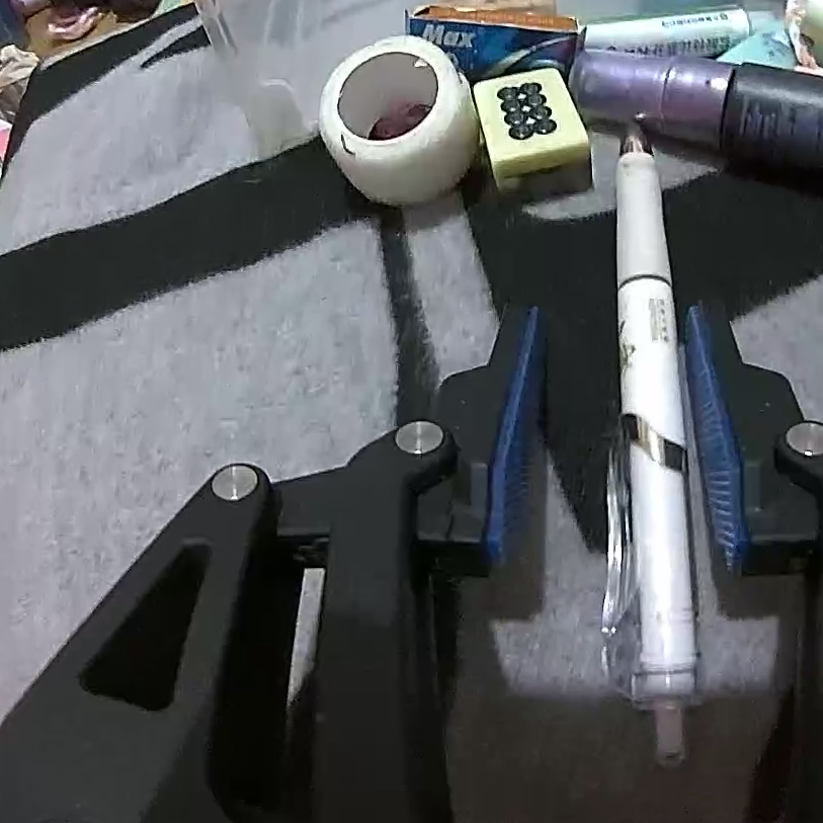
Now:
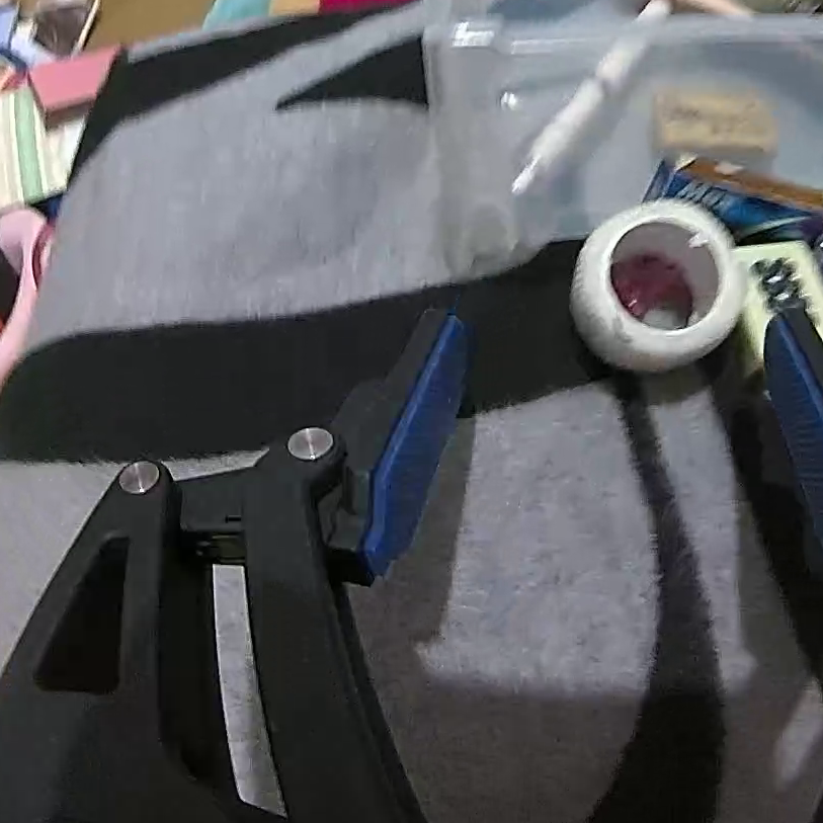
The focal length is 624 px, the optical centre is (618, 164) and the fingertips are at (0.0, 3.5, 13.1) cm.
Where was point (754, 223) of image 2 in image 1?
[503, 57]
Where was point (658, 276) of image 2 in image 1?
[408, 114]
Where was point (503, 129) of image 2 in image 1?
[269, 14]
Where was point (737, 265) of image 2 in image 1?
[462, 81]
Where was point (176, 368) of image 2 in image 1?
[51, 269]
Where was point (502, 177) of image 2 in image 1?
[279, 57]
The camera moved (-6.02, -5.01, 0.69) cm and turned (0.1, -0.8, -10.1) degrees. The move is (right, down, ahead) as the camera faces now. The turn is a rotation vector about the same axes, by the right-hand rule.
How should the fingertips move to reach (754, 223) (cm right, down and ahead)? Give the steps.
In image 1: (503, 57)
Lens distortion: small
With the camera's turn undone = (503, 57) rotated by (-0.1, 0.8, 10.1) degrees = (532, 41)
Disparity in x = 532 - 754 = -222 px
Pixels from centre = 532 - 618 = -86 px
Depth = (focal length × move right - pixels from centre × move ahead) / disparity = (624 × (-6.02) - (-86) × 0.69) / (-222) = (-3756.48 - (-59.34)) / (-222) = -3697.14 / (-222) = 16.7 cm
Right of the camera = (x - centre x) × depth / focal length = (754 - 618) × 16.7 / 624 = 3.6 cm
Down from the camera = (y - centre y) × depth / focal length = (223 - 164) × 16.7 / 624 = 1.6 cm
From the fingertips = (right, down, depth) - fingertips = (3.6, 1.6, 16.7) - (0.0, 3.5, 13.1) = (3.6, -1.9, 3.6) cm
If I closed now, would that point be between the fingertips? no
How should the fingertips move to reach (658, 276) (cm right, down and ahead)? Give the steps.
In image 1: (408, 114)
Lens distortion: small
With the camera's turn undone = (408, 114) rotated by (-0.1, 0.8, 10.1) degrees = (429, 80)
Disparity in x = 429 - 658 = -229 px
Pixels from centre = 429 - 618 = -189 px
Depth = (focal length × move right - pixels from centre × move ahead) / disparity = (624 × (-6.02) - (-189) × 0.69) / (-229) = (-3756.48 - (-130.41)) / (-229) = -3626.07 / (-229) = 15.8 cm
Right of the camera = (x - centre x) × depth / focal length = (658 - 618) × 15.8 / 624 = 1.0 cm
Down from the camera = (y - centre y) × depth / focal length = (276 - 164) × 15.8 / 624 = 2.8 cm
From the fingertips = (right, down, depth) - fingertips = (1.0, 2.8, 15.8) - (0.0, 3.5, 13.1) = (1.0, -0.7, 2.7) cm
If I closed now, would that point be between the fingertips? no
